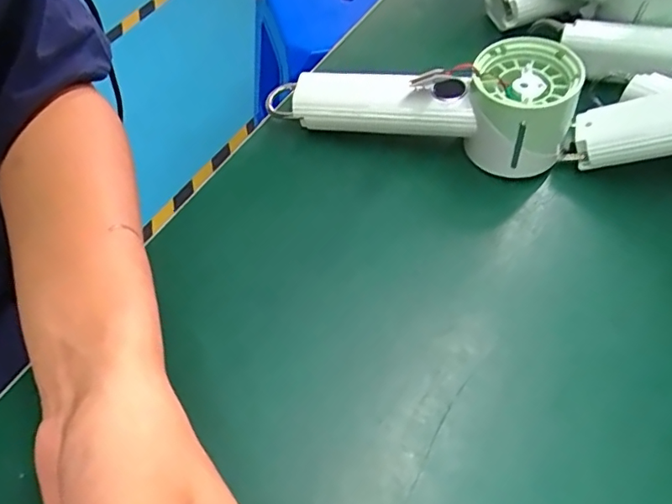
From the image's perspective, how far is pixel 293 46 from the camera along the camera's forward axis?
0.850 metres

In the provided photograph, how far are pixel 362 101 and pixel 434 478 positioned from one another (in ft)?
0.720

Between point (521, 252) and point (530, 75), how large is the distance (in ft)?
0.354

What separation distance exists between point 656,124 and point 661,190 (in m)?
0.042

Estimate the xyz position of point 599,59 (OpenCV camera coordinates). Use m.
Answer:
(0.185, -0.136, 0.378)

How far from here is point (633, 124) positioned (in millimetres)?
320

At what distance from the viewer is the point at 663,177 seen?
33.9 centimetres

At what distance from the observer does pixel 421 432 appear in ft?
0.874

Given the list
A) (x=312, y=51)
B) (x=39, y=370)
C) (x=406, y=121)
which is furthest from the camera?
(x=312, y=51)

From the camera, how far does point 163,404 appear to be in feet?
0.696

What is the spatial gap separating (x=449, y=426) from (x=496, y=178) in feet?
0.543

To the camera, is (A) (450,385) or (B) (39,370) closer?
(B) (39,370)

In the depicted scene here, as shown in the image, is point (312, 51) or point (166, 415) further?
point (312, 51)

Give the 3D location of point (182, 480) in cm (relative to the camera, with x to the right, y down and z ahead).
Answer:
(-5.5, 8.2, 19.4)

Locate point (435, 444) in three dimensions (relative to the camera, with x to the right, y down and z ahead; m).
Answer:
(0.049, 0.095, 0.264)

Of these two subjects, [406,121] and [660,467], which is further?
[406,121]

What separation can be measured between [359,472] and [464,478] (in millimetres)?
52

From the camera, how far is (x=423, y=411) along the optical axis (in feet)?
0.891

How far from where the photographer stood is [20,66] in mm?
296

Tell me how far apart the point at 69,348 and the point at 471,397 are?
192 mm

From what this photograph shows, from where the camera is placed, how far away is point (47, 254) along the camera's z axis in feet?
0.847

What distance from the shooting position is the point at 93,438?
18.7cm

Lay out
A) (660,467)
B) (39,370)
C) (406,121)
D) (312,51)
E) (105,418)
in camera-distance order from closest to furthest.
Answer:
(105,418) → (39,370) → (660,467) → (406,121) → (312,51)
